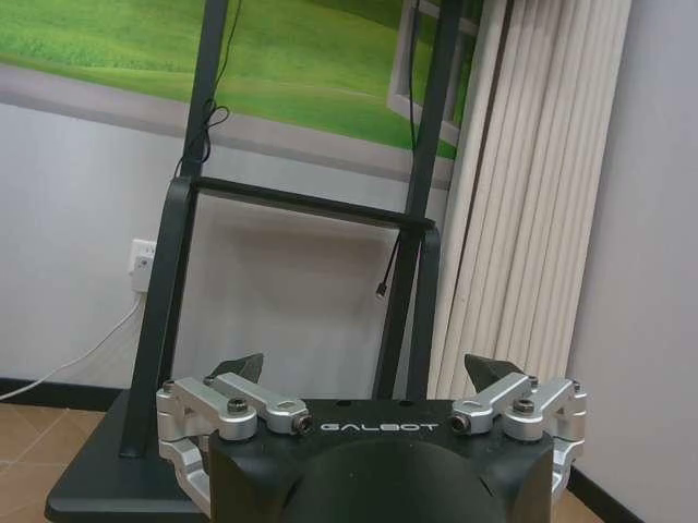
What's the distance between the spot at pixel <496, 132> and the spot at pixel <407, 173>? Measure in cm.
24.1
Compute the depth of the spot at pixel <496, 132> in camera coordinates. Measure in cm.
100.8
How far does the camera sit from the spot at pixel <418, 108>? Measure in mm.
1111
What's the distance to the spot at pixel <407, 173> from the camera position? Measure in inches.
44.4
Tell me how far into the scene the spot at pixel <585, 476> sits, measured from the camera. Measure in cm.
102.5
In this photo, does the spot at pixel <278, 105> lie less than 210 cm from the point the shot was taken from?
Yep
